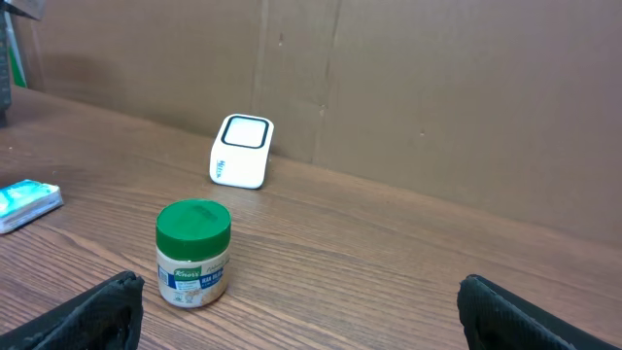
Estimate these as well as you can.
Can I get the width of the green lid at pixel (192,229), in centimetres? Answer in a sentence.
To grasp the green lid at pixel (192,229), the gripper must open about 5.9cm.
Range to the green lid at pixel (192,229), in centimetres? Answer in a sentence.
The green lid at pixel (192,229) appears at a camera distance of 26.7cm.
